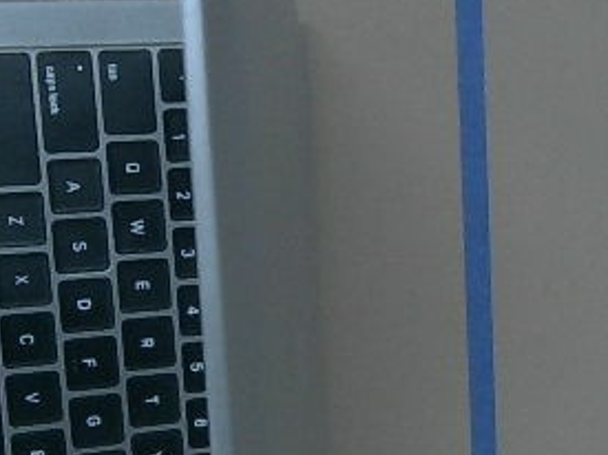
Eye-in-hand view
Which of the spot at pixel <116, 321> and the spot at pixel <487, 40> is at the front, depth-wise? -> That's the spot at pixel <116, 321>.
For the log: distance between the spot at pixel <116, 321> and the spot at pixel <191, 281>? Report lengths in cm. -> approx 2.6 centimetres
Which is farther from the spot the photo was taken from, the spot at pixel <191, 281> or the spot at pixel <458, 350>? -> The spot at pixel <458, 350> is farther.
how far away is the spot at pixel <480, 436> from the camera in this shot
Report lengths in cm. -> Approximately 37.5 centimetres.
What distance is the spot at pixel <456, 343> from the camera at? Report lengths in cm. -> Maybe 37.1 centimetres.
